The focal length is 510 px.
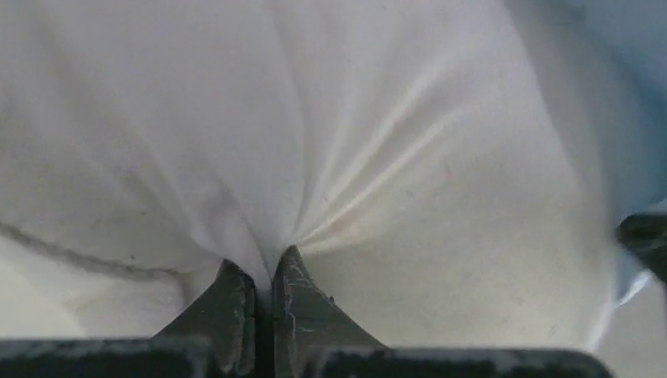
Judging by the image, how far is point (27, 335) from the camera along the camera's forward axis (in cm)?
31.0

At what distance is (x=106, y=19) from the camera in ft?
0.643

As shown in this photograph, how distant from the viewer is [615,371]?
0.632 m

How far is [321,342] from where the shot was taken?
0.257ft

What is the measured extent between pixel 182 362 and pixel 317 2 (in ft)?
0.615

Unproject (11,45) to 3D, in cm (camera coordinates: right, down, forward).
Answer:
(-13.6, -6.1, 19.8)

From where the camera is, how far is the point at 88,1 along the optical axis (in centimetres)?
19.6

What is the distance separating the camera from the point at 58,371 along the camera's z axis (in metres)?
0.031

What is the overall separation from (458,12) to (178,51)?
11.6 centimetres

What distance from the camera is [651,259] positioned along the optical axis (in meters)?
0.179

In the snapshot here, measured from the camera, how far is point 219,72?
7.80 inches

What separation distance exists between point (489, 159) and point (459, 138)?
1.5 cm

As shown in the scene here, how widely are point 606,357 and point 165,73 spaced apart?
627 millimetres

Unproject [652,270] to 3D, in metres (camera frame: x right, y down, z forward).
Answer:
(0.106, 0.027, 0.181)

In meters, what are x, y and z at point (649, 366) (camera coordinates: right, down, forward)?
(0.390, 0.221, 0.671)

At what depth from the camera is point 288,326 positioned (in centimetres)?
8.6

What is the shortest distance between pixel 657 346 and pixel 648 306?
51 mm
